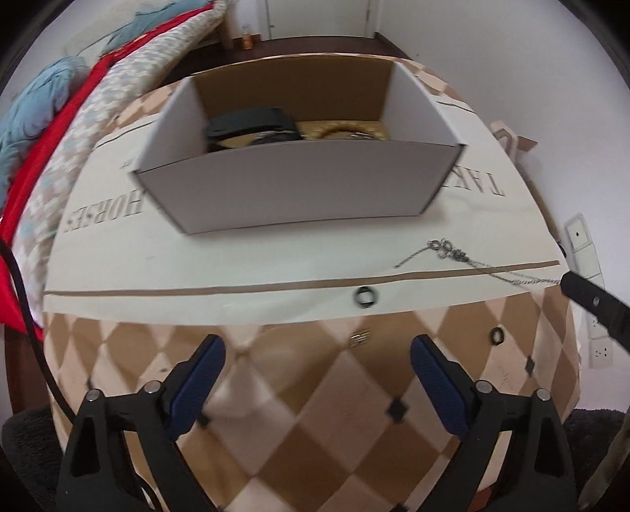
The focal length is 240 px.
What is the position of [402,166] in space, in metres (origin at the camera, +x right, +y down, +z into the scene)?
(0.045, -0.053, 0.115)

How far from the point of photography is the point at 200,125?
166 millimetres

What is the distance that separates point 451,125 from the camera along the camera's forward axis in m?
0.104

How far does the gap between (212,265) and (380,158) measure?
0.122 m

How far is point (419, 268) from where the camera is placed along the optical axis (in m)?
0.151

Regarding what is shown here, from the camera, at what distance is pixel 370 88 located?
6.58 inches

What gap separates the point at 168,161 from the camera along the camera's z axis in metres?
0.123

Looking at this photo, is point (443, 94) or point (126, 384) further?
point (443, 94)

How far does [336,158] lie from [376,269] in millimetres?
74

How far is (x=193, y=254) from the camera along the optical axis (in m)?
0.153

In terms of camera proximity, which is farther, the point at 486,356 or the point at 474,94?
the point at 474,94

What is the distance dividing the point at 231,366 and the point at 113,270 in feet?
0.432

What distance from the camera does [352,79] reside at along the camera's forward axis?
0.524 ft

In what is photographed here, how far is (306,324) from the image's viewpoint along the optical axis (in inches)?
5.47

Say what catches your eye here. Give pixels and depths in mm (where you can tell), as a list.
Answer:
- open cardboard box [299, 189]: 129 mm
- watch [252, 126]: 128 mm
- small clasp [360, 338]: 136 mm
- ring [365, 297]
- bangle [347, 132]
- chain necklace [465, 260]

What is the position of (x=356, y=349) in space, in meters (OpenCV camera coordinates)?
(0.023, 0.048, 0.134)

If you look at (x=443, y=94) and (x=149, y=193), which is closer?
(x=149, y=193)

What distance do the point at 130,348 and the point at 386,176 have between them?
0.668 ft
